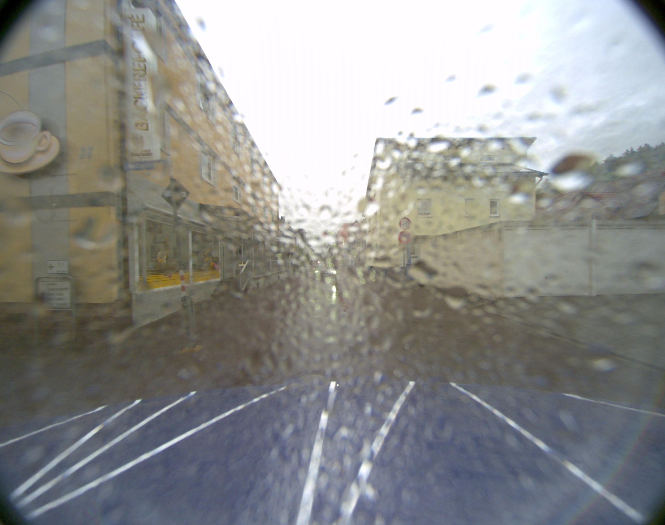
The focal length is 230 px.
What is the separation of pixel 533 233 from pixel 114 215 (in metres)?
11.4

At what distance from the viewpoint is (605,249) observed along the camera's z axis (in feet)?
24.3

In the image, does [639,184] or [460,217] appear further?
[639,184]

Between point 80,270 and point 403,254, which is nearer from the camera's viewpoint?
point 80,270

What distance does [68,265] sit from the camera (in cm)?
522

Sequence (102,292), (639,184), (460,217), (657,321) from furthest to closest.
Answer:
1. (639,184)
2. (460,217)
3. (657,321)
4. (102,292)

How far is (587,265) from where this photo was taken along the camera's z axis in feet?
24.1

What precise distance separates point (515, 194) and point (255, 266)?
1807cm

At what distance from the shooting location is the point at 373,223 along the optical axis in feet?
71.4

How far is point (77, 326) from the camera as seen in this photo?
529 cm

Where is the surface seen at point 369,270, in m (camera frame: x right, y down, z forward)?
(3.85, 0.62, 24.90)

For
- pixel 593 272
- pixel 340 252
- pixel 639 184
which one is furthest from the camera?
pixel 340 252

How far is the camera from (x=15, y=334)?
5.65 metres

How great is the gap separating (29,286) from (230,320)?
440 centimetres

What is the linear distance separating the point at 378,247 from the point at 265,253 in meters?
9.44

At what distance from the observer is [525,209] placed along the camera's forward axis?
54.0 feet

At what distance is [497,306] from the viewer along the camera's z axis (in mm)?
7171

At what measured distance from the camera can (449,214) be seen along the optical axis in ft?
53.6

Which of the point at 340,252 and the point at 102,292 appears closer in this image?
the point at 102,292

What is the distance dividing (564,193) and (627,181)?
286 inches

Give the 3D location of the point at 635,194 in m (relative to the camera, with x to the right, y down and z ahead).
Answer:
(29.09, -6.80, 22.50)

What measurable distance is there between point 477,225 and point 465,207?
5.16 feet

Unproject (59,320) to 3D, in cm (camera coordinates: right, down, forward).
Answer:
(-622, 125, 529)
